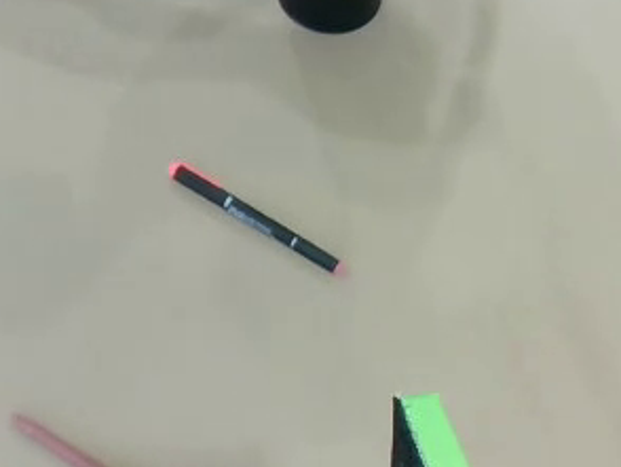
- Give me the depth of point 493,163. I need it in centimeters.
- Approx. 54.9 centimeters.
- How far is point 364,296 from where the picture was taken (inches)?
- Approx. 20.1 inches.
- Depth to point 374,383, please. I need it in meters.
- Approx. 0.494 meters.
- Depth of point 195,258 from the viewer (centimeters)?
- Approx. 51.0 centimeters.
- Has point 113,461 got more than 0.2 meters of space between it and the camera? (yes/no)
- Yes.
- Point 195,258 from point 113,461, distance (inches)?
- Approx. 5.7 inches.
